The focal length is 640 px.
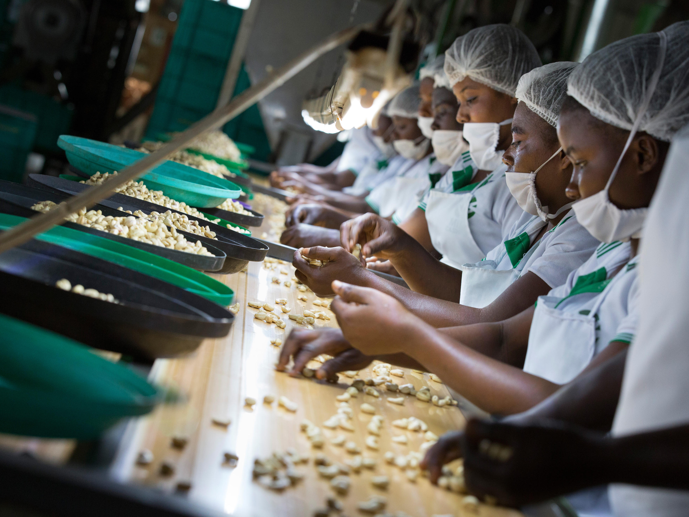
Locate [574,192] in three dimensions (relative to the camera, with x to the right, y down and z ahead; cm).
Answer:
(51, -15, 142)

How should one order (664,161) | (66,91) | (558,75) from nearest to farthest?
1. (664,161)
2. (558,75)
3. (66,91)

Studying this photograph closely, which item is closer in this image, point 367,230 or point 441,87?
point 367,230

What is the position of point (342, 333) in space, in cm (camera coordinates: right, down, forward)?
(0, 15, 127)

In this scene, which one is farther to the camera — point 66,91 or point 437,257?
point 66,91

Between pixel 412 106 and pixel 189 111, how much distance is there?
2997mm

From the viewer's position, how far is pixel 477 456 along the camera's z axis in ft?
2.60

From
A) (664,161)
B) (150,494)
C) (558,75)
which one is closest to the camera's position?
(150,494)

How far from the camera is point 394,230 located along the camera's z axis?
2.25m

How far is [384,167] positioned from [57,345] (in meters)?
4.28

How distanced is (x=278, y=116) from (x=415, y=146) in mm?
2299

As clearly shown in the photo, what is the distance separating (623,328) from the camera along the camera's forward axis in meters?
1.19

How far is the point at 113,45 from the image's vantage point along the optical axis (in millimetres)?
6360

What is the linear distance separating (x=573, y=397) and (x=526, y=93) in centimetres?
112

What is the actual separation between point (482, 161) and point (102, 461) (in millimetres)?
2036

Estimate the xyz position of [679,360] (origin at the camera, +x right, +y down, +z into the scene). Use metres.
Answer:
(0.45, 0.14, 0.85)

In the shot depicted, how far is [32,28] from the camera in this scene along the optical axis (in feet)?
19.6

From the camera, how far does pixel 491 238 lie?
2.52 metres

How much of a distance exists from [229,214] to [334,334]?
0.96 meters

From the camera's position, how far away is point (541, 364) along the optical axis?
1.37 m

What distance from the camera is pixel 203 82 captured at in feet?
20.0

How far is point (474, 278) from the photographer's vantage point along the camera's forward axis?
2060mm

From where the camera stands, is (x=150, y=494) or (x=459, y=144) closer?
(x=150, y=494)
